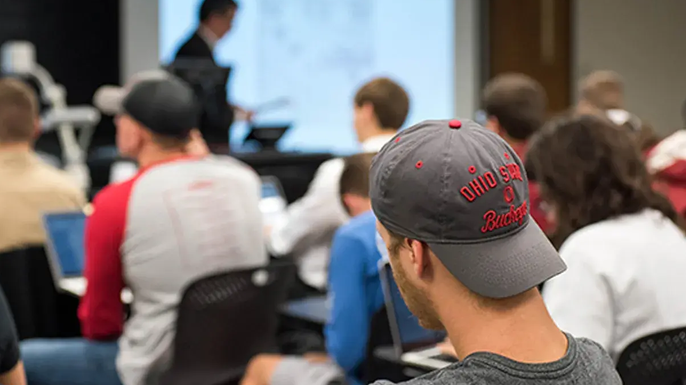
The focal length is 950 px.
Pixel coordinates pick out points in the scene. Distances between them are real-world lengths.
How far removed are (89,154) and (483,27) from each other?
3.60m

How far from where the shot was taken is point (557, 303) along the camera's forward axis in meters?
1.89

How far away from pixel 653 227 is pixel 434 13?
5886mm

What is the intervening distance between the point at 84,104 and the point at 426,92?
2.74 metres

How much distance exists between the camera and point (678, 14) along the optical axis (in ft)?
29.4

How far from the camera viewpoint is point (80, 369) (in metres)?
2.63

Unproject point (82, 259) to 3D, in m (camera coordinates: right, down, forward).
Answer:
(-0.81, 0.21, 2.93)

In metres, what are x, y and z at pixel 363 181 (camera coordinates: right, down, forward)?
(0.06, -0.03, 2.60)

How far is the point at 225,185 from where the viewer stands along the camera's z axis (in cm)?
268

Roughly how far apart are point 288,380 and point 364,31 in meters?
5.12

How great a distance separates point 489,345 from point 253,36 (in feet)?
19.4

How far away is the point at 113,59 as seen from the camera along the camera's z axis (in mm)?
6415

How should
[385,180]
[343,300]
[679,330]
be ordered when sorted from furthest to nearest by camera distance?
[343,300], [679,330], [385,180]

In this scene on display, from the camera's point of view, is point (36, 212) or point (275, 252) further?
point (275, 252)

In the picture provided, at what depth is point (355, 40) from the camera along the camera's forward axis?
7.29 metres

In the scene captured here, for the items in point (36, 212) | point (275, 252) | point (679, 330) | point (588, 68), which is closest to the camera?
point (679, 330)

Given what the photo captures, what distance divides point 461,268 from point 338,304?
132 cm

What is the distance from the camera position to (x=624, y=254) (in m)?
1.93

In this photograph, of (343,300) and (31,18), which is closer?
(343,300)

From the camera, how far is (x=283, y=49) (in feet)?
22.9

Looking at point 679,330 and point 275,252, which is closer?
point 679,330

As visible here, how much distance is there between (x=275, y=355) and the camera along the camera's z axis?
2678 millimetres

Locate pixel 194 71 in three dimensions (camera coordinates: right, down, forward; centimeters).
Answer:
(-71, -58, 451)
